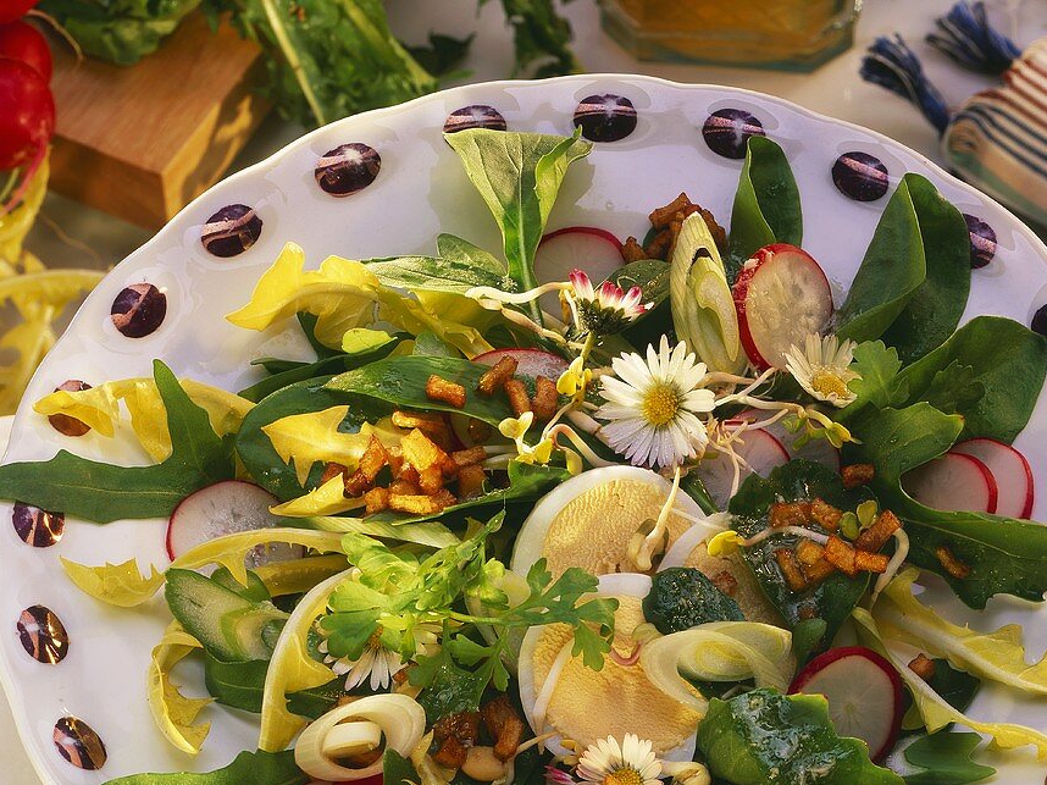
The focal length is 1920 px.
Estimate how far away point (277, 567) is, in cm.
42.5
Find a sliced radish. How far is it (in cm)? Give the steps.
Position in the image: (780, 303)
Endpoints: (763, 369), (793, 244)
Size in the image = sqrt((793 - 763)^2 + (369 - 244)^2) = 129 px
Real size ≈ 2.9 cm
Depth = focal length * real size / size in the image = 1920 * 2.9 / 129 = 43.2 cm
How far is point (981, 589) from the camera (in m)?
0.41
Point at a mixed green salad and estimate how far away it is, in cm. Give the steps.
Position in the image: (585, 564)
Endpoints: (86, 589), (1028, 508)
Size in the image = sqrt((1028 - 86)^2 + (589 - 508)^2) = 945 px
Real size ≈ 20.3 cm
Depth = focal length * real size / size in the image = 1920 * 20.3 / 945 = 41.2 cm
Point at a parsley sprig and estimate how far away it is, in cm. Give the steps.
Position in the image: (456, 607)
Endpoints: (331, 602), (613, 618)
Size in the image = sqrt((613 - 331)^2 + (618 - 602)^2) = 282 px
Real size ≈ 5.8 cm
Depth = focal length * real size / size in the image = 1920 * 5.8 / 282 = 39.5 cm
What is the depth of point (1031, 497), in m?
0.42
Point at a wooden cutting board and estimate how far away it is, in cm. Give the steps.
Position in the image: (154, 122)
Endpoints: (51, 184), (261, 55)
Size in the image = sqrt((261 - 51)^2 + (184 - 55)^2) = 246 px
Real size ≈ 7.5 cm
Depth = focal length * real size / size in the image = 1920 * 7.5 / 246 = 58.5 cm
